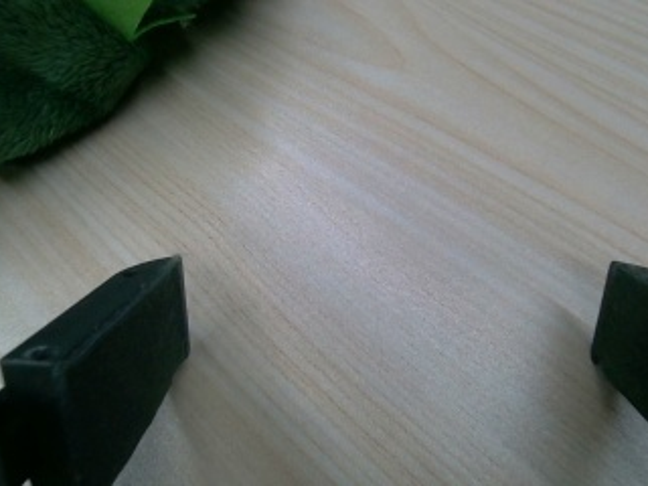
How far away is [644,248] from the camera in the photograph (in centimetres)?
10.6

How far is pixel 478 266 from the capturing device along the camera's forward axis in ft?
0.349

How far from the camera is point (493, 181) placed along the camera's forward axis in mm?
117

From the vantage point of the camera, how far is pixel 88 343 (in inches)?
2.28

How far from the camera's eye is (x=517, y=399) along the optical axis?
0.301ft

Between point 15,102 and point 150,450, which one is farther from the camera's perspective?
point 15,102

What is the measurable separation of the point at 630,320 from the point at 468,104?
81 millimetres

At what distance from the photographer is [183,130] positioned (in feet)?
0.431

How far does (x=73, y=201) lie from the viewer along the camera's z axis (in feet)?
0.400

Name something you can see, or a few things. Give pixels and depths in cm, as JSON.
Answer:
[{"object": "plush", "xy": [9, 82], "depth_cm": 11.7}]

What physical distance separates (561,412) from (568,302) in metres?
0.025

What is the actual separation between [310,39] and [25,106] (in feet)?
0.282

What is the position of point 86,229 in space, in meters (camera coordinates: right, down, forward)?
(-0.062, -0.003, 0.117)

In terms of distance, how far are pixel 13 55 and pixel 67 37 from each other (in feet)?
0.045

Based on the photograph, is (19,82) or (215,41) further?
(215,41)

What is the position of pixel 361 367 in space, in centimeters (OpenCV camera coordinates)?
(0.8, 2.7, 9.7)

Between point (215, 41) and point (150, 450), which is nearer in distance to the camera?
point (150, 450)

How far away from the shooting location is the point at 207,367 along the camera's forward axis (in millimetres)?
99
